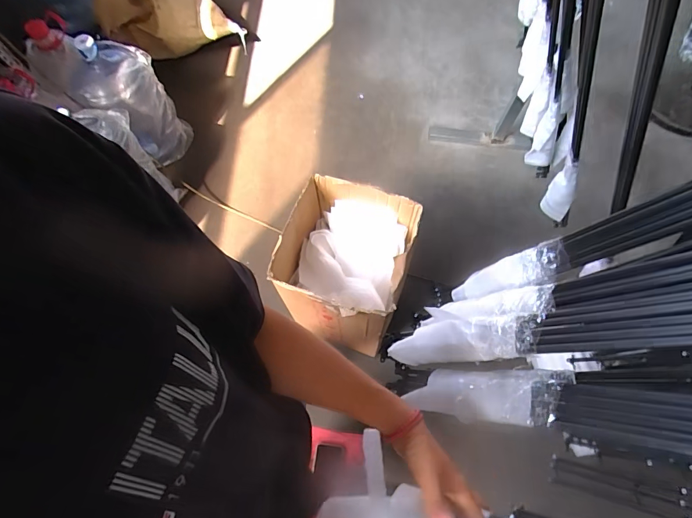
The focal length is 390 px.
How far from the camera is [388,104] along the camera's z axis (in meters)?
1.610

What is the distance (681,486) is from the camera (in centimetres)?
63.3

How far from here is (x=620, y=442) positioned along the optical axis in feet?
2.375

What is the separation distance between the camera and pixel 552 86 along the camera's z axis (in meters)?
0.890

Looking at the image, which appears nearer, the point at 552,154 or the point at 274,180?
the point at 552,154

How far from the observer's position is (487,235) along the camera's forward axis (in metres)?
1.631

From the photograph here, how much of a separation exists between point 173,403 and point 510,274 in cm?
54.1

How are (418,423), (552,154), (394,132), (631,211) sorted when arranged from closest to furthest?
(418,423) → (631,211) → (552,154) → (394,132)

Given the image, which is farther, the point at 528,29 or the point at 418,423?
the point at 528,29

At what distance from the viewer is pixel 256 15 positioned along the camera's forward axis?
1.928 metres

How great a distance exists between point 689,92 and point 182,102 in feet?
6.892

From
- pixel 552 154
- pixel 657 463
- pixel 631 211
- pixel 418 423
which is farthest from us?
pixel 552 154

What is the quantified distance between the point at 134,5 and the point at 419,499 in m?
1.931

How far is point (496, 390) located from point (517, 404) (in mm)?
31

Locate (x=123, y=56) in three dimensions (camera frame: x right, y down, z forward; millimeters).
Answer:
(-737, -671, 1283)

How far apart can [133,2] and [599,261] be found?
1.893 metres

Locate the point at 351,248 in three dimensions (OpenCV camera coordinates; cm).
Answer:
(1.5, -2.8, 107.4)

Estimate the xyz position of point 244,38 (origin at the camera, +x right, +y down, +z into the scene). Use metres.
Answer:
(-0.443, -0.962, 1.690)

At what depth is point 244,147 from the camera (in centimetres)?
162.8

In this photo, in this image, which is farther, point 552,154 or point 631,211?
point 552,154

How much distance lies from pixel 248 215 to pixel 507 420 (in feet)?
4.065

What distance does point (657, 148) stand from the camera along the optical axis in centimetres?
169.7

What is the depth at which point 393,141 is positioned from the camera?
5.156ft
